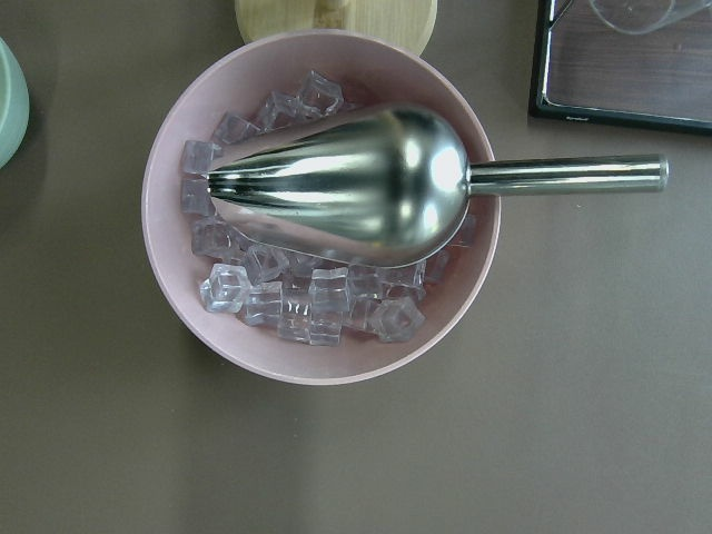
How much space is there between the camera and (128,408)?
1.240 feet

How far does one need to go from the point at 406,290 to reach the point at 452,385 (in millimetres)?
101

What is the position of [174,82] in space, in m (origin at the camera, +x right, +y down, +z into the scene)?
(-0.139, -0.138, 0.389)

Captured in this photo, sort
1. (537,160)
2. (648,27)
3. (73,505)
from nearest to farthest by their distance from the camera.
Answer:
(537,160), (648,27), (73,505)

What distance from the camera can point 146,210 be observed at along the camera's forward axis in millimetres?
286

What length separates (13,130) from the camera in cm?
34.9

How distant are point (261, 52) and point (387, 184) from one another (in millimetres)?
109

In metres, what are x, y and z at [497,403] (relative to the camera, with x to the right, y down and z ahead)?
(0.103, 0.101, 0.378)

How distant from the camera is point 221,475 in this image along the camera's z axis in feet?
1.233

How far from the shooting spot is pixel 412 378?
37.9cm

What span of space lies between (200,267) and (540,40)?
29.6 centimetres

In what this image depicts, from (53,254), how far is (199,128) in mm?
167

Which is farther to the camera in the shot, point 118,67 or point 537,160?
point 118,67

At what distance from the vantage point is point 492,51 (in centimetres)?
39.1

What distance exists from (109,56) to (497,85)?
0.295 m

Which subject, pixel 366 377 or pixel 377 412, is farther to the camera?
pixel 377 412

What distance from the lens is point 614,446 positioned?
1.234 ft

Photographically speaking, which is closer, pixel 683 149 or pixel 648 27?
pixel 648 27

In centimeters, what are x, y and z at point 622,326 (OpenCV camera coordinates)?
(19.6, 4.5, 38.0)

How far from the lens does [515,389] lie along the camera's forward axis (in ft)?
1.242

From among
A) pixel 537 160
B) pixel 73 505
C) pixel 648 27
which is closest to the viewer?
pixel 537 160

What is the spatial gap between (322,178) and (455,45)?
18.9 centimetres

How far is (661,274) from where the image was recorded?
1.255ft
